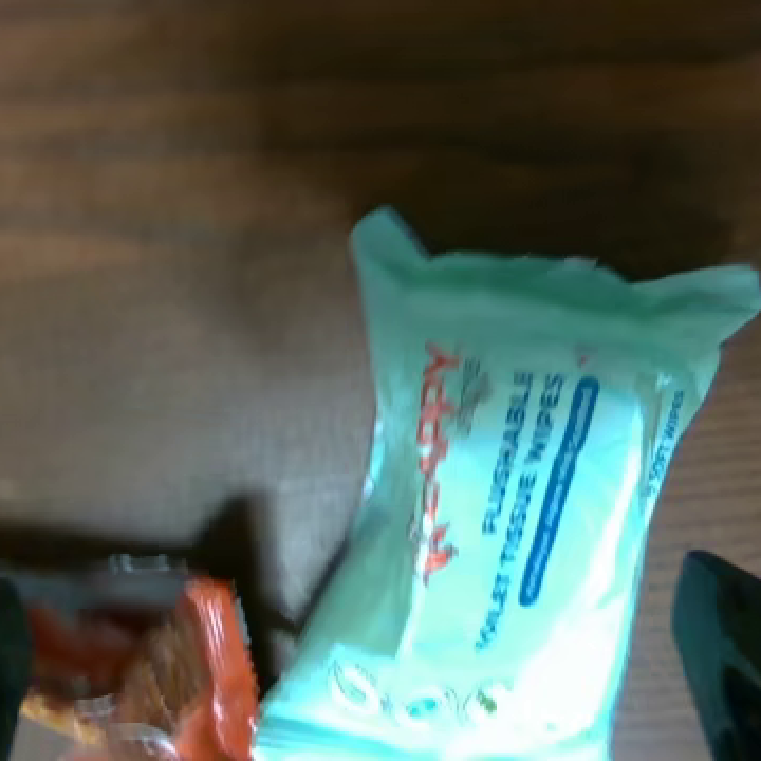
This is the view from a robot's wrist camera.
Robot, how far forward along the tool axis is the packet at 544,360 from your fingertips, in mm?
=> The approach depth from the fingertips to the packet at 544,360 is about 43 mm.
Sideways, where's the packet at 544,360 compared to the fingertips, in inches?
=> In the left-right direction, the packet at 544,360 is displaced from the claw by 1.5 in to the right.
